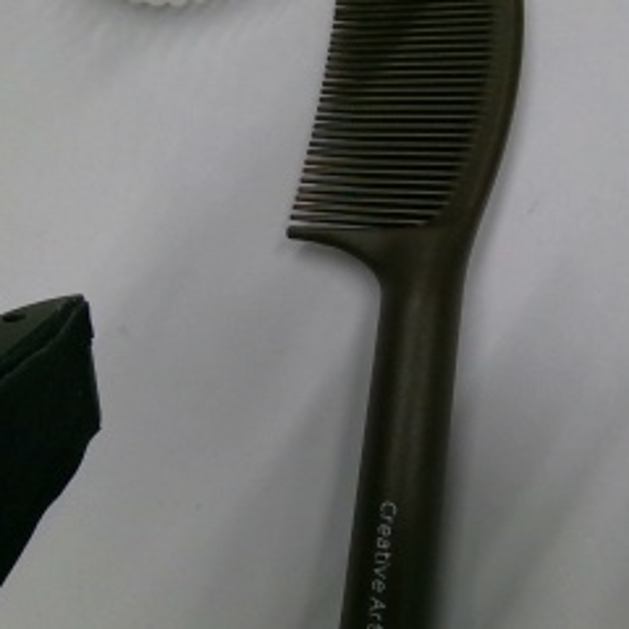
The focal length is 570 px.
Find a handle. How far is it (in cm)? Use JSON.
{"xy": [399, 504], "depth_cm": 11.9}
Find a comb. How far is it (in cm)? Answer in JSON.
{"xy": [418, 93], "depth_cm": 14.9}
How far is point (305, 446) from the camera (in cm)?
14.0
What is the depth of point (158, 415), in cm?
14.7
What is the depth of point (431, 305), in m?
0.131
